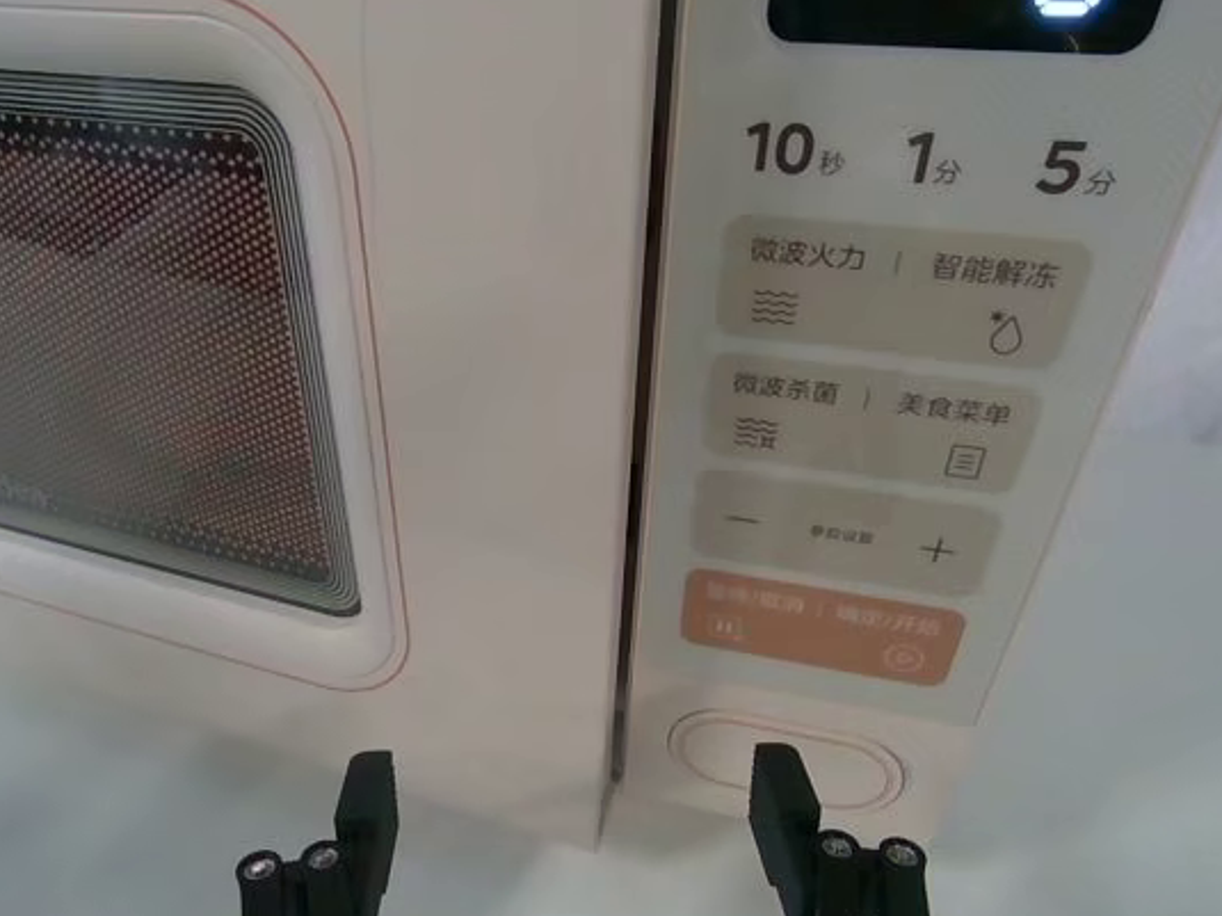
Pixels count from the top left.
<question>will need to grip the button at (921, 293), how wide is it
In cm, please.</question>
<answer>The button at (921, 293): about 2.1 cm.</answer>
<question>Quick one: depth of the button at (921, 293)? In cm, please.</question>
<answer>It's roughly 15.1 cm from the lens.</answer>
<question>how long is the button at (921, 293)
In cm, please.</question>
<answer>Around 5.7 cm long.</answer>
